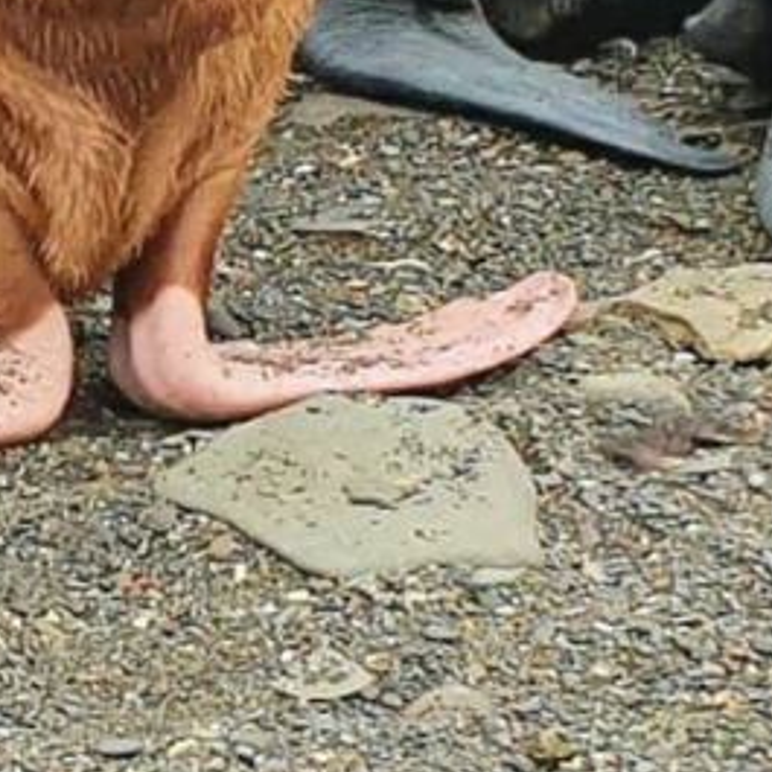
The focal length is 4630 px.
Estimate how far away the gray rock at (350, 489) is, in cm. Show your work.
Edge pixels: (165, 496), (531, 474)
Real size ≈ 33.5 cm
Apparent size = √((531 − 165)² + (496 − 474)²) = 367 px
Distance = focal length × real size / apparent size = 4630 × 33.5 / 367 = 422.6 cm
